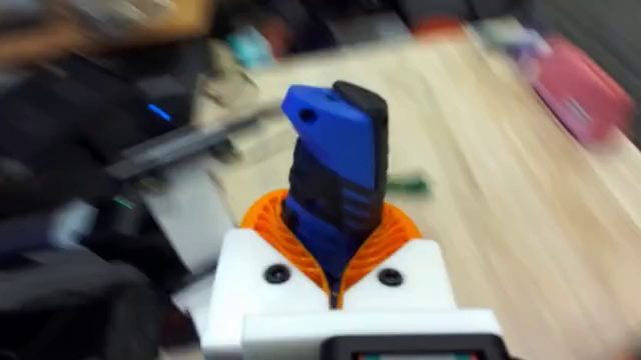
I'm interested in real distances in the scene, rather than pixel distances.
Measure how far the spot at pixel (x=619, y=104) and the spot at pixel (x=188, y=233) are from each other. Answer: Best guess: 644 mm.
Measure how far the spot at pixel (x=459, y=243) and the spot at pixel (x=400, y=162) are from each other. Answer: Best guess: 178 mm.
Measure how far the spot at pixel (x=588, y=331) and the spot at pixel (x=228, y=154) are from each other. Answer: Best guess: 479 mm.
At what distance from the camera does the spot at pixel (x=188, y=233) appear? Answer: 327 mm or so.
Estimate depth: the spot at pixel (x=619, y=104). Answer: It's 565 mm away.
